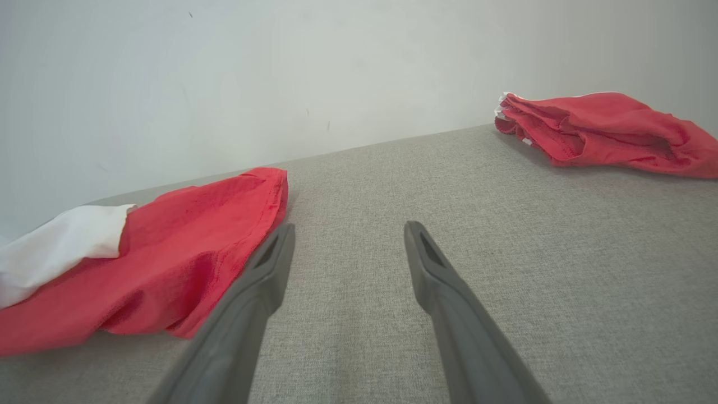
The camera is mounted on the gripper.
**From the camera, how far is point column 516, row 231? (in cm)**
About 20.4cm from the camera.

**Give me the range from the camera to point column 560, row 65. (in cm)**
The camera is 47.7cm from point column 560, row 65.

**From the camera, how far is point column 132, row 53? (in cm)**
It's roughly 50.7cm from the lens.

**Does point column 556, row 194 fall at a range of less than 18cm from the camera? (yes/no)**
No.

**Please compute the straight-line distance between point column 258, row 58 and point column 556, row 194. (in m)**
Somewhere around 0.531m.

